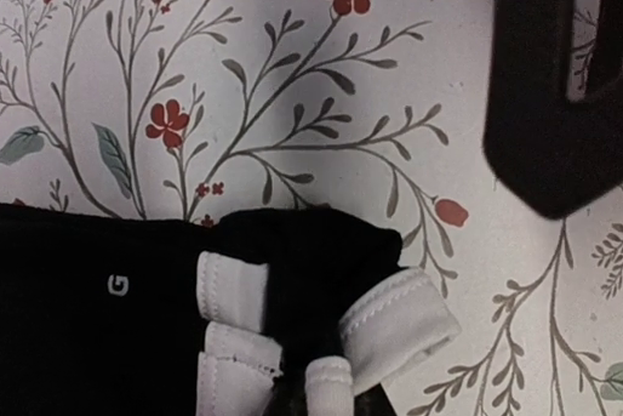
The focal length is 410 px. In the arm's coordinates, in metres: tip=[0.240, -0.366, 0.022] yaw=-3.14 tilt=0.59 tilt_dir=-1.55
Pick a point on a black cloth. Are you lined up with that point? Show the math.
Black cloth: at (69, 374)
Spot straight below the gripper: (330, 380)
Error right in the image ≈ -0.072 m
Error up in the image ≈ -0.006 m
Image right, in the arm's axes = (cos(yaw), sin(yaw)) = (cos(-3.14), sin(-3.14)) = (-1.000, -0.002)
Image up, in the arm's axes = (-sin(yaw), cos(yaw)) = (0.002, -1.000)
Move = error right × image right + error up × image up = -0.072 × (-1.000, -0.002) + (-0.006) × (0.002, -1.000) = (0.072, 0.006) m
Target = tip + move = (0.240, -0.366) + (0.072, 0.006) = (0.312, -0.360) m
Length of the move = √(0.072² + 0.006²) = 0.072 m
Lined up (within 0.02 m)? 0.072 ≥ 0.02, so no
